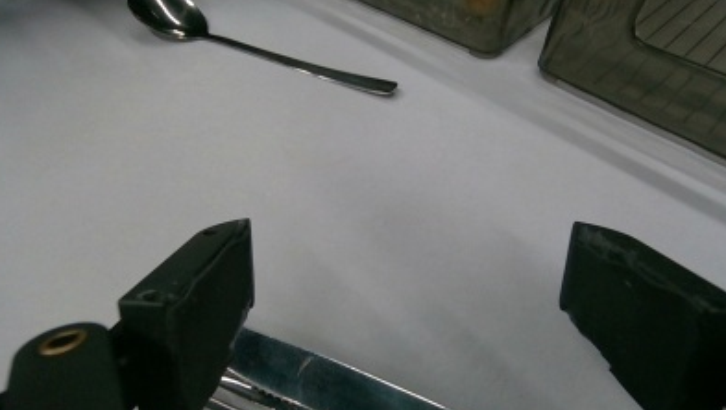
The fork tines @ (244, 409) appears at a camera distance of 11 cm.
Seen from the camera, point (542, 277) lies at a depth of 14 cm.
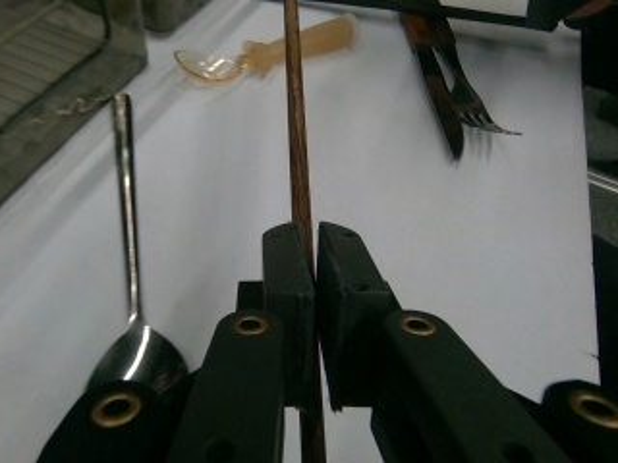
Point (315, 355) appears at a camera distance of 8 cm.
Seen from the camera, point (533, 33) lies at a depth of 34 cm.
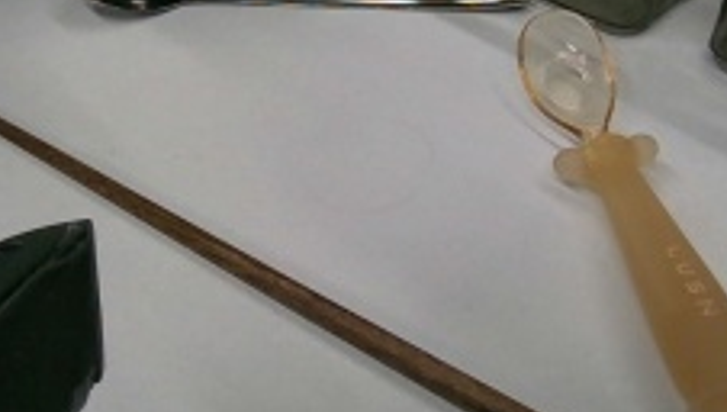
The brown chopstick @ (291, 291) appears at a camera distance of 18 cm.
Seen from the camera, point (72, 323) lies at a depth of 8 cm.
